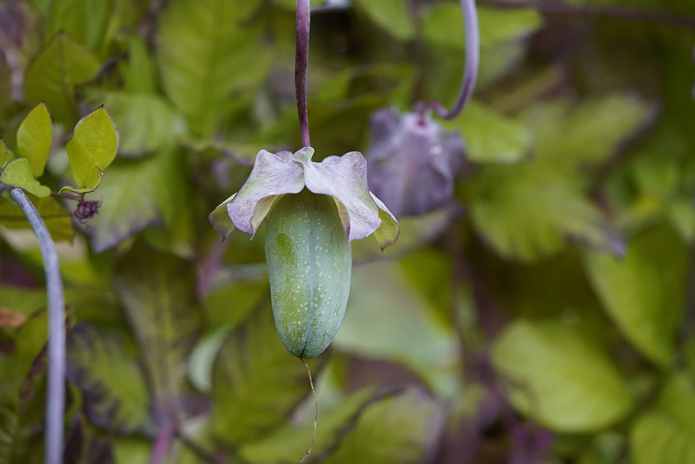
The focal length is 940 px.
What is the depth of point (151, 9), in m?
0.399
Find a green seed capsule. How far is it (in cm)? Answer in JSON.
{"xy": [307, 271], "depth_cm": 28.0}
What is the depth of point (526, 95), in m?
0.496
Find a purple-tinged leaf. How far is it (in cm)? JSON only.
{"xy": [162, 321], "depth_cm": 38.6}
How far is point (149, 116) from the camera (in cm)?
37.2
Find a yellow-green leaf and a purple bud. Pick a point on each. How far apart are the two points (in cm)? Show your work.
Yellow-green leaf: pixel (560, 377), depth ~ 46.5 cm
Purple bud: pixel (412, 162), depth ~ 37.2 cm
Gap in the image plane ~ 12.7 cm
Depth gap = 46.5 - 37.2 = 9.3 cm
Distance = sqrt(gap in the image plane**2 + depth gap**2) = sqrt(12.7**2 + 9.3**2) = 15.7 cm
